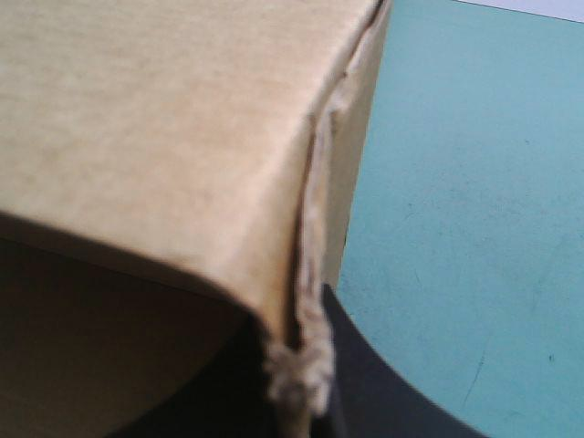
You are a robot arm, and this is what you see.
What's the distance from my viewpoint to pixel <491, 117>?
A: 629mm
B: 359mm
B
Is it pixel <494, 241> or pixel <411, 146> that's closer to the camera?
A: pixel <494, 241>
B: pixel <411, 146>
A
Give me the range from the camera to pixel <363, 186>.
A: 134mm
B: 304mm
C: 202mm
B
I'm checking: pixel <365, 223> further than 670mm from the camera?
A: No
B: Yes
A
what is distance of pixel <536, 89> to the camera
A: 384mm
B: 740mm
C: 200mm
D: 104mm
A
